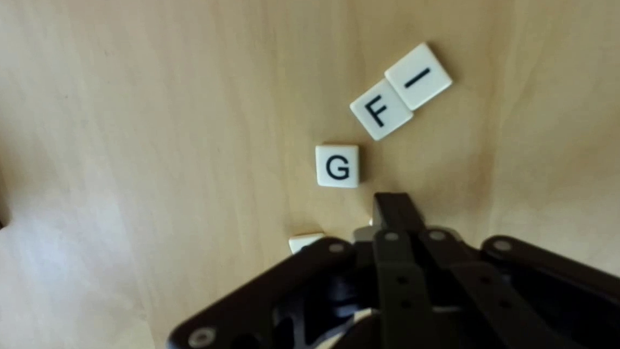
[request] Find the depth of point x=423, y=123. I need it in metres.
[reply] 0.157
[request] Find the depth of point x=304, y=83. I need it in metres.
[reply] 0.166
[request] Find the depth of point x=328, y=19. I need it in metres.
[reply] 0.153
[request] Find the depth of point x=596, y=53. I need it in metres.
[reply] 0.132
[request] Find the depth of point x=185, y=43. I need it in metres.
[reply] 0.175
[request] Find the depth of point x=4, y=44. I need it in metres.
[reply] 0.206
